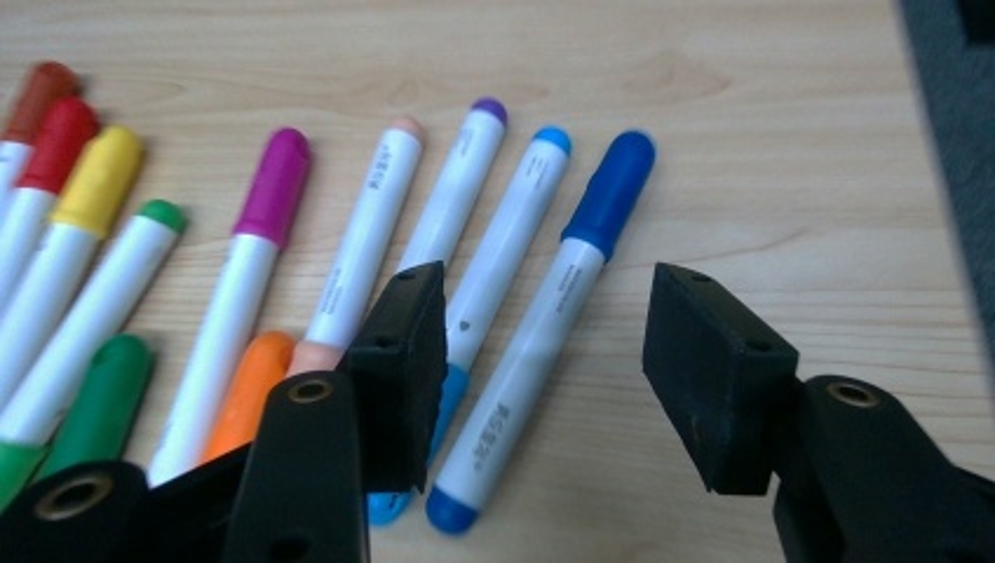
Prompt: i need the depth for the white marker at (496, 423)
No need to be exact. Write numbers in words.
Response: One hundred thirty-nine millimetres.

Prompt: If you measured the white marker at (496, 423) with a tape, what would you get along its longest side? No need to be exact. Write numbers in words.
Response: One hundred thirty-four millimetres.

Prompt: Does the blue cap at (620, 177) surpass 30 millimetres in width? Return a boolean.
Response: False

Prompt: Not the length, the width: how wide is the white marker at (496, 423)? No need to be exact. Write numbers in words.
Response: Fourteen millimetres.

